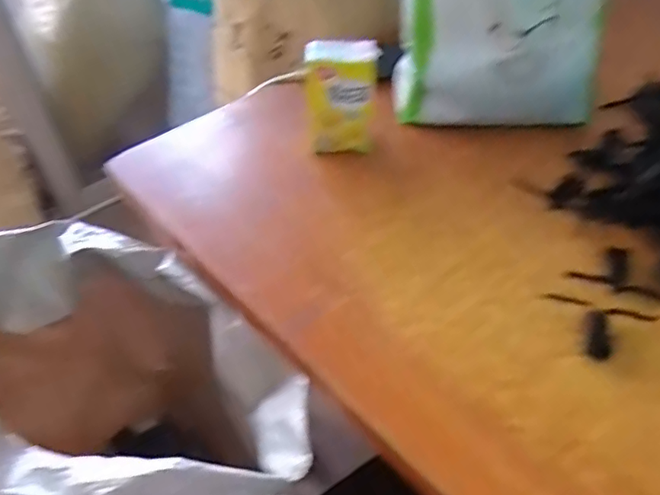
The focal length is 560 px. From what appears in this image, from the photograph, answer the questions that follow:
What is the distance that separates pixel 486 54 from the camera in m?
0.538

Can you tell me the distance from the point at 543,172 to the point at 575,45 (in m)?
0.123

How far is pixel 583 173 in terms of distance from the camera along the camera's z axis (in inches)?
22.40

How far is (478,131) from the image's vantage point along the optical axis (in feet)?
2.047

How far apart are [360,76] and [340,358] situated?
0.281 metres

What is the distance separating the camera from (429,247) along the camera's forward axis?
1.684 ft

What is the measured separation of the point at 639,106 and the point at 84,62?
1.057 m

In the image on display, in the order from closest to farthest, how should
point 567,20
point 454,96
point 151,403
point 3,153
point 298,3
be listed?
point 567,20, point 454,96, point 298,3, point 151,403, point 3,153

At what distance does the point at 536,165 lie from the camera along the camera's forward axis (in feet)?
1.870

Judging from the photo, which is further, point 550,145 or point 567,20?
point 550,145

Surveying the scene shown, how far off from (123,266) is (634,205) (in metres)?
0.491

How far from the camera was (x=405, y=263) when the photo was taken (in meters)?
0.501

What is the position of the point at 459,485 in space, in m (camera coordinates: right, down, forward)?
(0.084, 0.155, 0.366)

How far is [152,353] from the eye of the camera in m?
0.734

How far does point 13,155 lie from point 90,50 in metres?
0.286

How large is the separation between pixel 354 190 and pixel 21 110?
92.2 cm

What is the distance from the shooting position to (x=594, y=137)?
0.601 meters

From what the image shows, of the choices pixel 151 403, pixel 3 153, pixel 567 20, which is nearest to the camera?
pixel 567 20

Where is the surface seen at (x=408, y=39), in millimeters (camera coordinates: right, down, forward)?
(83, -219, 593)

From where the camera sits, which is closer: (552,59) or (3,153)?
(552,59)

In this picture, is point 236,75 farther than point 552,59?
Yes

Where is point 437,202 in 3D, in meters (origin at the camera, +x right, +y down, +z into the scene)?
(0.106, -0.045, 0.556)

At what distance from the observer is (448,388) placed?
42.0 centimetres
